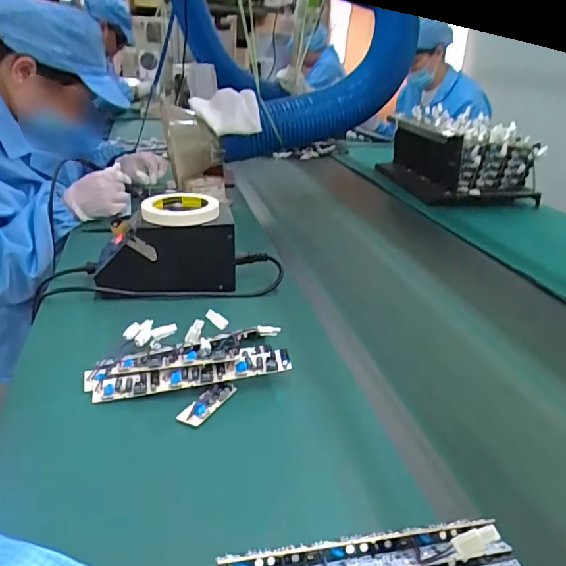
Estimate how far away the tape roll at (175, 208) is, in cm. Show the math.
Edges: (140, 210), (219, 210)
Physical span ~ 10.8 cm
Span in the image = 219 - 140 = 79 px
Focal length ~ 510 px
Distance from the camera = focal length * physical span / span in the image = 510 * 10.8 / 79 = 69.7 cm
